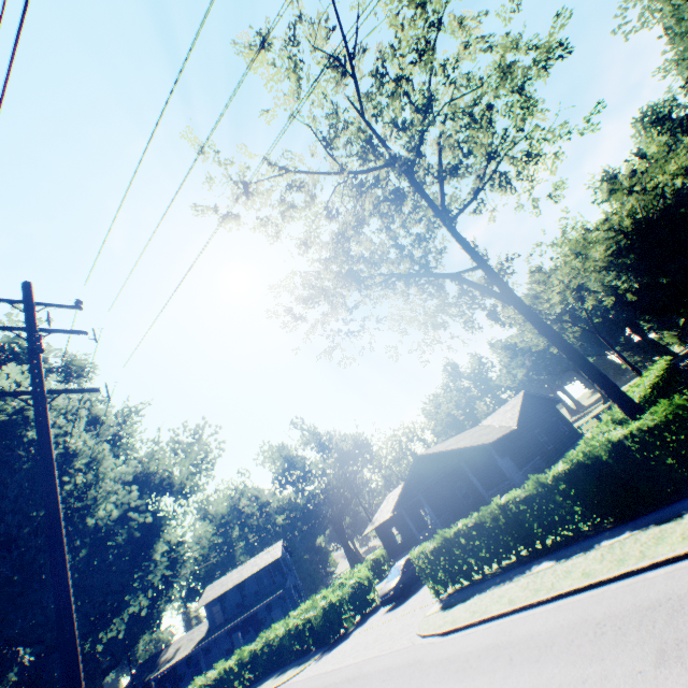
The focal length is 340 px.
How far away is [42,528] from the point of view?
574 inches

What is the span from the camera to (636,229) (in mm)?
37062

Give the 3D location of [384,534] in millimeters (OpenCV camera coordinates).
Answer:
(4270, 20211, 36438)

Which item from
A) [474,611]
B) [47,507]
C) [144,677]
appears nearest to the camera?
[47,507]

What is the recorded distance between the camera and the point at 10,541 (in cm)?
1513

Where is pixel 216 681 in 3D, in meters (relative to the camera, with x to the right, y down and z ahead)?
(-10.30, 27.25, 27.81)

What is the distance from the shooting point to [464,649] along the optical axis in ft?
32.3

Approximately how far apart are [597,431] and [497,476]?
1520cm

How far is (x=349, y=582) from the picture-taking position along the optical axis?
2469 cm

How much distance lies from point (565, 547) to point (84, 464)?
66.4ft

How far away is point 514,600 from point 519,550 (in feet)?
12.2

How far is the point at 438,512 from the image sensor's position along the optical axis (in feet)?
104

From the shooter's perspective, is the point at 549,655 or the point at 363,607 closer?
the point at 549,655

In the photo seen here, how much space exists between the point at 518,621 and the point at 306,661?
18.1 meters

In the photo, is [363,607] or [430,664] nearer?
[430,664]

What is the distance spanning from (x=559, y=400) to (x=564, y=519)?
82.4 feet

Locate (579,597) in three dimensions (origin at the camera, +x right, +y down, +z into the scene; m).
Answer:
(5.91, 6.34, 8.62)

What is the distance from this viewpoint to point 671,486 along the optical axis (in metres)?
10.5

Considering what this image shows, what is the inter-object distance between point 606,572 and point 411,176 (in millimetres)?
15601

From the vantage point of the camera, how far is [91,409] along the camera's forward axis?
24.8 meters

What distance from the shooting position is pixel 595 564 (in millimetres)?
9383

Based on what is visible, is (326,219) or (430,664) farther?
(326,219)

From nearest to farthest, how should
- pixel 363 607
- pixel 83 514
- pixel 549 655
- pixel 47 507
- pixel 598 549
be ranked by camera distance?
pixel 47 507
pixel 549 655
pixel 598 549
pixel 83 514
pixel 363 607
